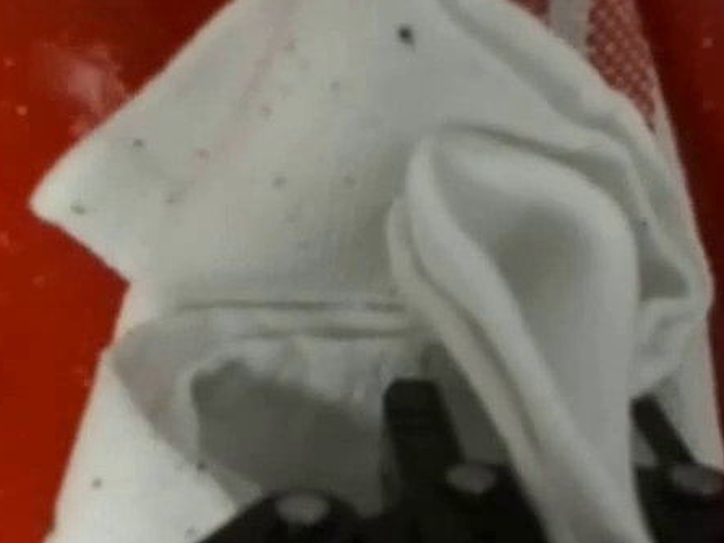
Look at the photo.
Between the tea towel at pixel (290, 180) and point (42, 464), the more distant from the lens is point (42, 464).
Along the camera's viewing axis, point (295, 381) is 154 millimeters out.
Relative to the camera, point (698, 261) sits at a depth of 155 millimeters.
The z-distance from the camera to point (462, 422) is 148 millimeters.
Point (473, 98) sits 146 millimeters from the camera.
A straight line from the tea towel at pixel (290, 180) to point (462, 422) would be 37 millimeters long.
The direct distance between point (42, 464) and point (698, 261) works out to 108 millimeters.
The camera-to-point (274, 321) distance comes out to 153 millimeters.
